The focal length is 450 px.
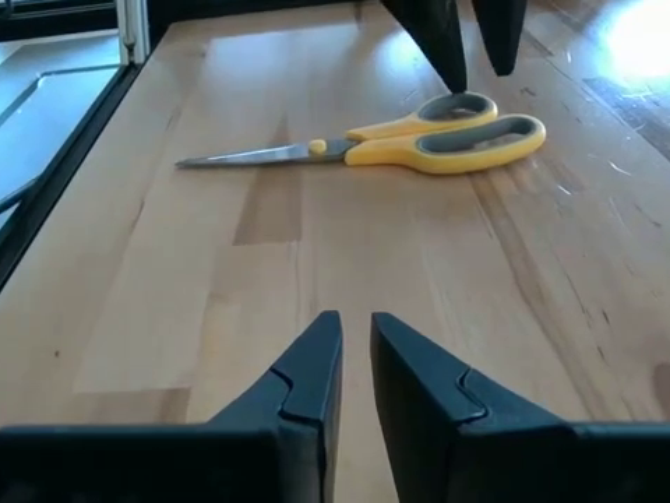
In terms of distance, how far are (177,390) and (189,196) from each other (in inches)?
4.45

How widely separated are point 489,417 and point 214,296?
0.137 metres

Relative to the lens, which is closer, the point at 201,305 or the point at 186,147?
the point at 201,305

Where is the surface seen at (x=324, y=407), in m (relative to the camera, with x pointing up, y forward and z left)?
(-0.021, 0.062, 0.001)

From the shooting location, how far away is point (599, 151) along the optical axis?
23.5 cm

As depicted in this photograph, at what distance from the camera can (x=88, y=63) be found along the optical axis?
0.394 metres

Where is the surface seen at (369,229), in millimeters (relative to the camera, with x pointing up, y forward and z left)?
(10, 203, -15)

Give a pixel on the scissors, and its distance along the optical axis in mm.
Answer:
(422, 140), 235 mm

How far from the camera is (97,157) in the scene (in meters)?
0.267

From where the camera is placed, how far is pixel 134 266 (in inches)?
7.71

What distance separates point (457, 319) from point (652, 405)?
0.201ft

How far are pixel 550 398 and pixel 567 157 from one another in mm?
141

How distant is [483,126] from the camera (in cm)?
24.2

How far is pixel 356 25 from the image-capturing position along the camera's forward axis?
0.401 meters

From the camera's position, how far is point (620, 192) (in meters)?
0.210

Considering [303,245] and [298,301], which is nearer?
[298,301]

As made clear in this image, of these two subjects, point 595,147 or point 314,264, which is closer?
point 314,264

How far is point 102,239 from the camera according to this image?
0.210 metres
